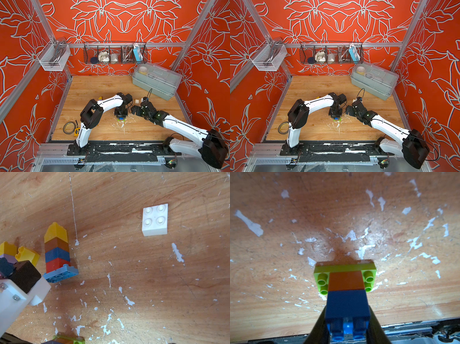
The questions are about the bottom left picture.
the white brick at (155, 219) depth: 18 cm
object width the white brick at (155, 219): 3 cm
